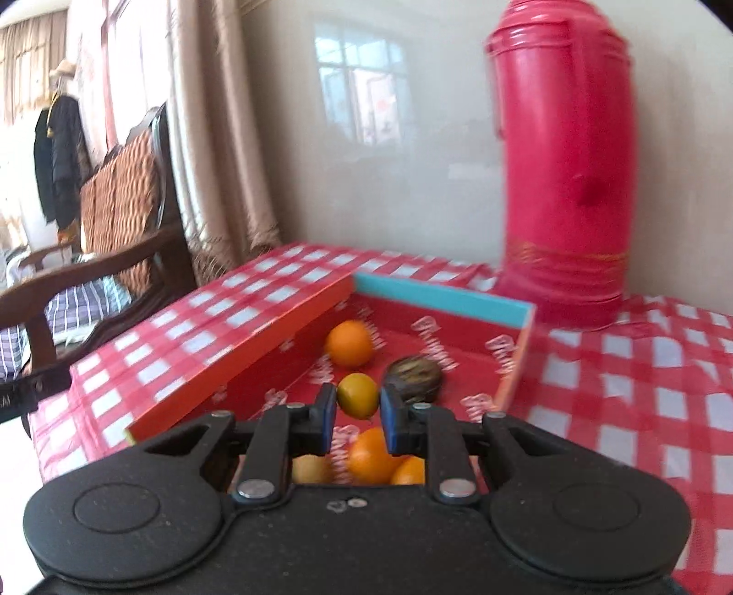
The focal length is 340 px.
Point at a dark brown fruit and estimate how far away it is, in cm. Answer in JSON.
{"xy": [413, 375], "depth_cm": 22.5}
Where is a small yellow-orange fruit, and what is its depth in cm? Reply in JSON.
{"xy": [358, 395], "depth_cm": 12.6}
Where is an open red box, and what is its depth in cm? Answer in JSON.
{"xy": [439, 295], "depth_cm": 27.2}
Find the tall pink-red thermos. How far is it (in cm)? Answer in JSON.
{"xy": [566, 173], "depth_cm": 22.4}
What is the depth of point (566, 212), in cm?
24.1
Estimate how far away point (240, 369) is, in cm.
22.7
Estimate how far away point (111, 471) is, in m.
0.051
